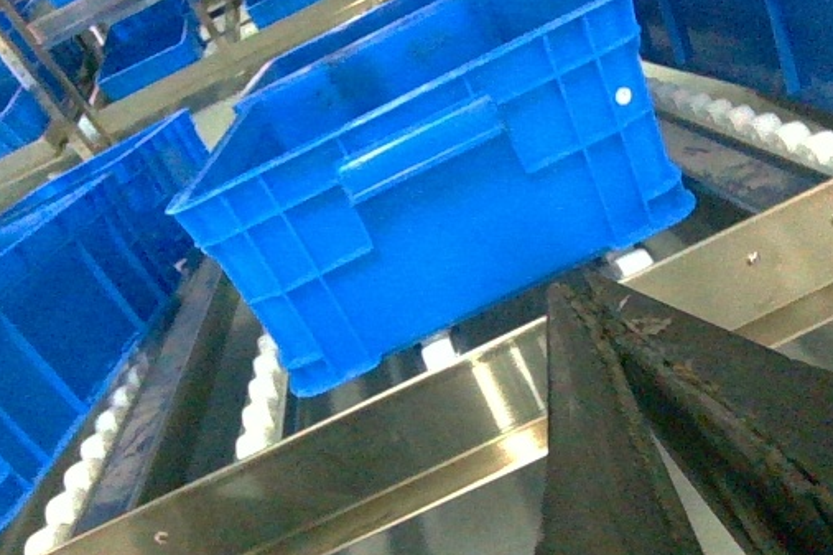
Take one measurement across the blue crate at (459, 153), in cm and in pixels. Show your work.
Physical size ≈ 29.3 cm
Opposite edges: (224, 267), (641, 67)
Size in pixels = √((641 - 224)² + (267 - 67)²) = 462 px
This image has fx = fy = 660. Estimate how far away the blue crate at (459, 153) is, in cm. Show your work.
Depth = focal length · physical size / size in pixels = 660 · 29.3 / 462 = 41.9 cm
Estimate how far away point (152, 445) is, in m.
0.52
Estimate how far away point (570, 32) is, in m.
0.39
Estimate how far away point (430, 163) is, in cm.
39.4
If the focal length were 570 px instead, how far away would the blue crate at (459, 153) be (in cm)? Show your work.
Depth = focal length · physical size / size in pixels = 570 · 29.3 / 462 = 36.1 cm
